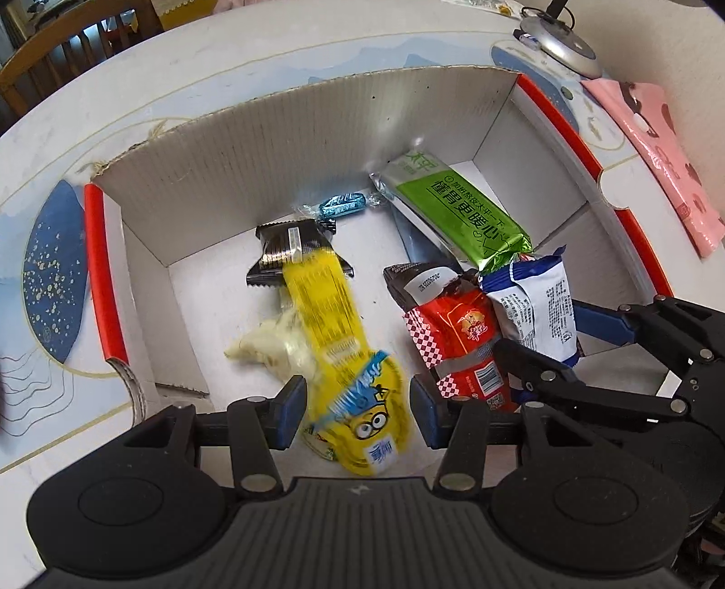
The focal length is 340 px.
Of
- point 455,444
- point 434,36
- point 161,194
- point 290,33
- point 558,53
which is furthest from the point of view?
point 558,53

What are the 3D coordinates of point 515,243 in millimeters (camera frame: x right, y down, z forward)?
(92, -35, 182)

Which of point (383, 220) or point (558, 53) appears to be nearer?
point (383, 220)

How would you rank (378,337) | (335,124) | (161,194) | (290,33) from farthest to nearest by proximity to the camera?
(290,33) > (378,337) > (335,124) > (161,194)

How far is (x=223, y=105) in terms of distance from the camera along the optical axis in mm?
271

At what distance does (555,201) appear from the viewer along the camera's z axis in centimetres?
20.9

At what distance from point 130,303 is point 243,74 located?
0.294 m

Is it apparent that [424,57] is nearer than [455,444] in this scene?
No

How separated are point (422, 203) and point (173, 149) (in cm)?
14.7

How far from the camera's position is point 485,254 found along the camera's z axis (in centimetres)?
18.1

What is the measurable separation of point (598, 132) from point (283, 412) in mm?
506

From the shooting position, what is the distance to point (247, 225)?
226mm

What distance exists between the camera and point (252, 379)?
0.203 metres

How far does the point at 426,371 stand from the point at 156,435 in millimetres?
172

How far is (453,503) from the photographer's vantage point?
2.11 inches

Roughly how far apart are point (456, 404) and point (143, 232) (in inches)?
7.53

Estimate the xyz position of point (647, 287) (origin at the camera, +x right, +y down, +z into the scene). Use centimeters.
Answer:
(18.0, -0.9, 15.5)

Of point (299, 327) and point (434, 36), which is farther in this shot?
point (434, 36)

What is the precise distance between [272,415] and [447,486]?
6.3 cm

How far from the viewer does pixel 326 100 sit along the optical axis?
0.158 m

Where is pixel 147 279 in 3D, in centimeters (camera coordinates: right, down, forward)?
(-12.0, -1.3, 16.6)

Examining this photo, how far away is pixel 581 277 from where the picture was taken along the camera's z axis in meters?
0.212

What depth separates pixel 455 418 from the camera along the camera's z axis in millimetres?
102
